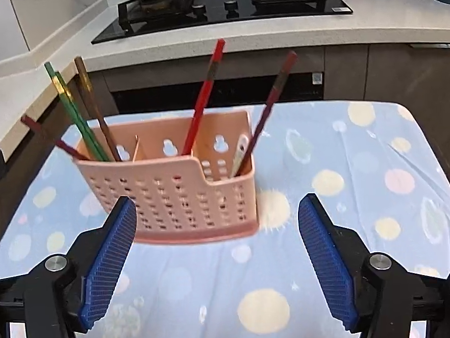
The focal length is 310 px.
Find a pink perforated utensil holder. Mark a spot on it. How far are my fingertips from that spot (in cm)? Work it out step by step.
Where the fingertips would meet: pixel (219, 209), depth ≈ 12.9 cm
Pink perforated utensil holder: pixel (174, 189), depth ≈ 29.9 cm
Ahead = object depth - fingertip depth = 29.9 - 12.9 = 17.0 cm
Right of the fingertips ≈ -4.4 cm
Down from the fingertips ≈ 2.7 cm
Distance = √(ahead² + right² + down²) = √(17.0² + (-4.4)² + 2.7²) = 17.8 cm
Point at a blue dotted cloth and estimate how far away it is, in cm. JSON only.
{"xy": [265, 312], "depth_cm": 27.6}
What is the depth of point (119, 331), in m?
0.272
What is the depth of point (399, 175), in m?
0.384
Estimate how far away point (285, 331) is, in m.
0.255
